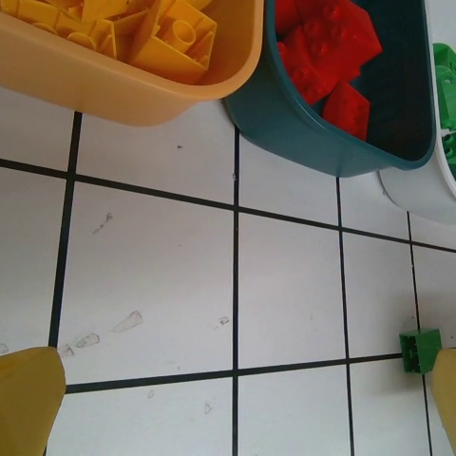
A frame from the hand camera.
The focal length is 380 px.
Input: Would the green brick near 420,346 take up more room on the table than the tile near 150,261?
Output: No.
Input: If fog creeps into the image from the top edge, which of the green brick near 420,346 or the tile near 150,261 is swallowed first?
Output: The tile.
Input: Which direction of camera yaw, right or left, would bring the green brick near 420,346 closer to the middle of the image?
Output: Right.
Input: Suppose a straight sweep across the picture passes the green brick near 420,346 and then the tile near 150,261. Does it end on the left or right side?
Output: Left.
